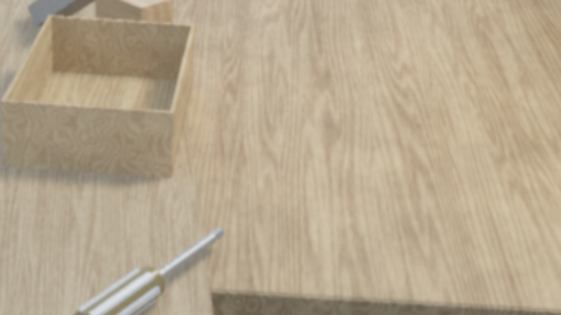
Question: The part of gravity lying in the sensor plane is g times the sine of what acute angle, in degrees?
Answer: 62

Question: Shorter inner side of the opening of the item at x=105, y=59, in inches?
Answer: 5

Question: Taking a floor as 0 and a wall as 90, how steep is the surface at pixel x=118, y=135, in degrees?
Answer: 90

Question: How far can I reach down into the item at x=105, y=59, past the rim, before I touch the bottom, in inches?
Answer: 2

